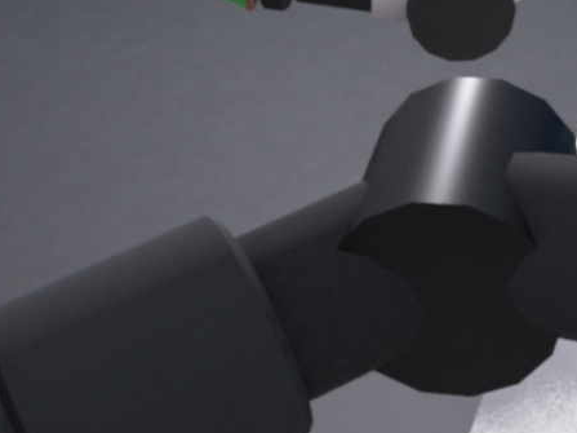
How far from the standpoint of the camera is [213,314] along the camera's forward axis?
14.13 inches

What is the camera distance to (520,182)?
0.37m

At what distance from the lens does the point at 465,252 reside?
1.205ft

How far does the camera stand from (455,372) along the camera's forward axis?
39.2 centimetres

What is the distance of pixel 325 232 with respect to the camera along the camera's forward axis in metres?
0.38
